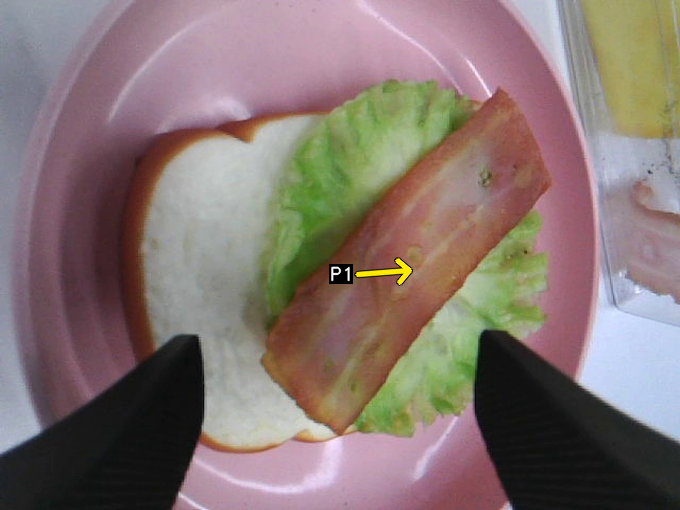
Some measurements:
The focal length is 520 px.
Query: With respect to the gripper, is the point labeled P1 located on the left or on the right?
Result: right
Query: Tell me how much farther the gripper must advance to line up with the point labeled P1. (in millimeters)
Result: 49 mm
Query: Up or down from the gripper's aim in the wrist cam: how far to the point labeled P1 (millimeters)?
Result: 2 mm up
